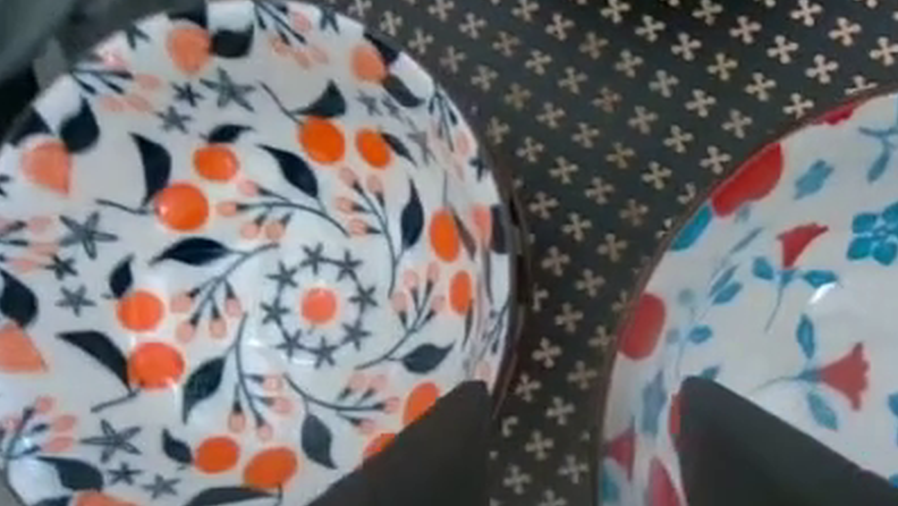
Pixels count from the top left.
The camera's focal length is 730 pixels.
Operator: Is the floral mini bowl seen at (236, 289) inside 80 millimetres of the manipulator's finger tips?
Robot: No
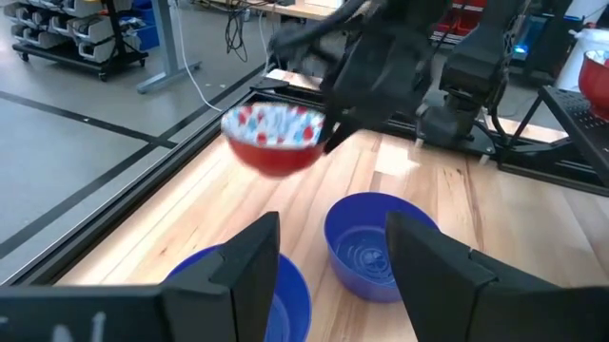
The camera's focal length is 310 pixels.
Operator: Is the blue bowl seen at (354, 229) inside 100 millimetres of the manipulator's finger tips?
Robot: No
